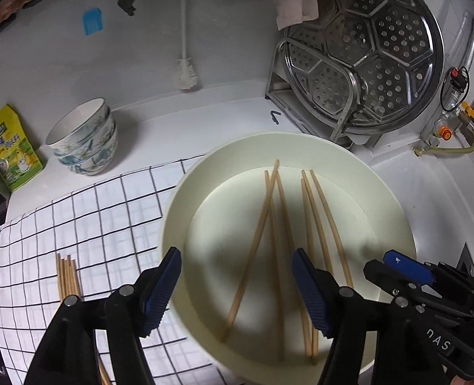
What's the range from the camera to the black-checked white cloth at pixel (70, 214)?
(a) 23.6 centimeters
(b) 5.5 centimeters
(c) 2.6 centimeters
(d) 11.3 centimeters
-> (a)
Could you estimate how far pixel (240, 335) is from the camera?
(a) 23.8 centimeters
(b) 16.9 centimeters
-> (b)
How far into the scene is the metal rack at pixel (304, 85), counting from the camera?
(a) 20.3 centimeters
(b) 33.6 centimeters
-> (b)
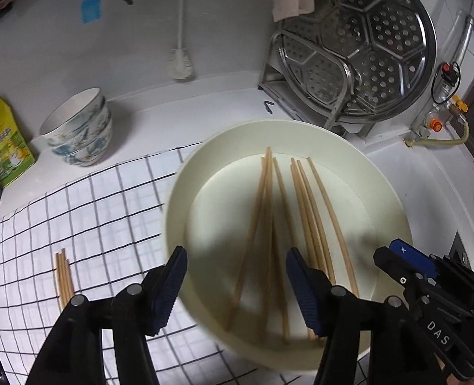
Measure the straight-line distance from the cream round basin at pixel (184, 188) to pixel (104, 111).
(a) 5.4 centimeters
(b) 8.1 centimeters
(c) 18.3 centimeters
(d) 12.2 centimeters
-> (c)
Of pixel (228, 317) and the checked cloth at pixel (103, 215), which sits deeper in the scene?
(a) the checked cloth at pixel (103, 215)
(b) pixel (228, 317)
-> (a)
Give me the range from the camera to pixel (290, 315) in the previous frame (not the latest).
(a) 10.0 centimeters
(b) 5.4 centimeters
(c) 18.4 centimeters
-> (c)
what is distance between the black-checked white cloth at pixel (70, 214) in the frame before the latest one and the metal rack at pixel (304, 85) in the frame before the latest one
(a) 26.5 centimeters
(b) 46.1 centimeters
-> (b)
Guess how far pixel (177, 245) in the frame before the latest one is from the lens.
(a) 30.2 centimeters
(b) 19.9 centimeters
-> (b)
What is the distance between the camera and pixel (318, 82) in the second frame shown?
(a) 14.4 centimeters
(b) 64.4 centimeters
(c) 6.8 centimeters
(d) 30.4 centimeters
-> (d)
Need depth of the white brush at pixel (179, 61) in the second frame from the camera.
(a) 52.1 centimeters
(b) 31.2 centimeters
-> (b)
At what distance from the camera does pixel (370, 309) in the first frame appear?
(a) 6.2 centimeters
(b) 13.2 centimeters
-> (a)
